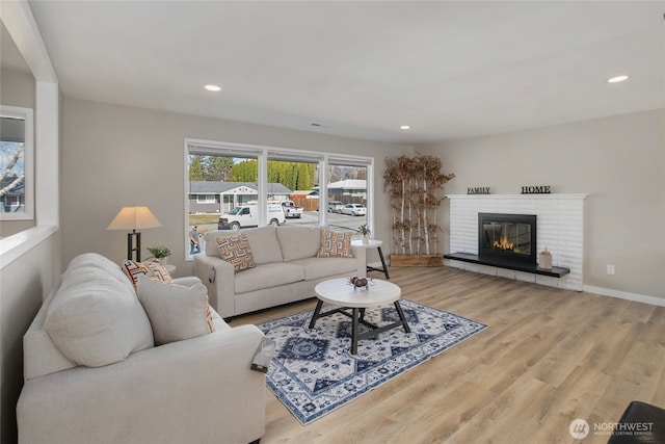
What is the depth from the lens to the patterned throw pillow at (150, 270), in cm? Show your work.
Opposite edges: (124, 272), (168, 272)
Actual size parallel to the image plane ≈ 32.2 cm
Apparent size = 168 - 124 = 44 px
Focal length ≈ 320 px
Distance from the camera = focal length × actual size / apparent size = 320 × 32.2 / 44 = 234.2 cm
